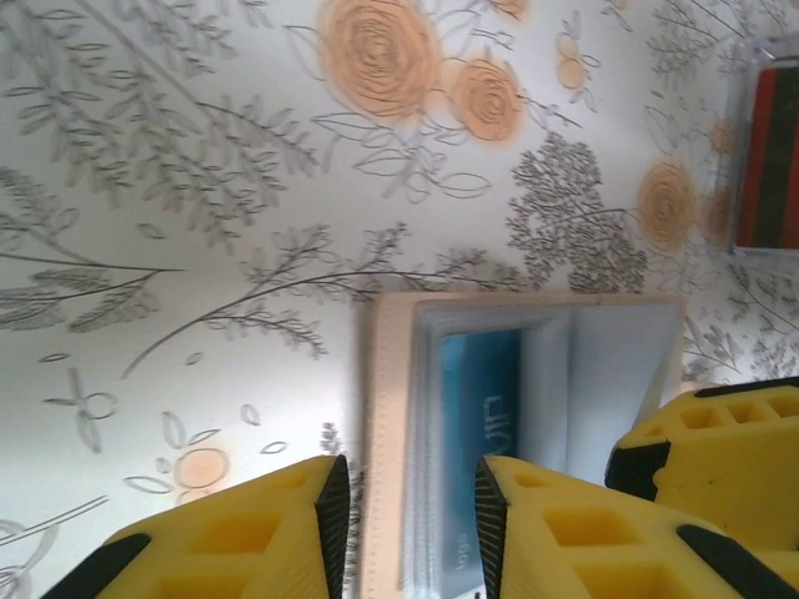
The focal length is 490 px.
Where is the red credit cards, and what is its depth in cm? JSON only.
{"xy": [768, 155], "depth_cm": 22.5}
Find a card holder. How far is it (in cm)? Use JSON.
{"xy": [549, 362], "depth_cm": 17.8}
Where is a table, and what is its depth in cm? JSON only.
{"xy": [189, 187], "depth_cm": 12.3}
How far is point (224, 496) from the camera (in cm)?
7.3
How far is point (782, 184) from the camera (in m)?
0.22
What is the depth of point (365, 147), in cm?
14.5
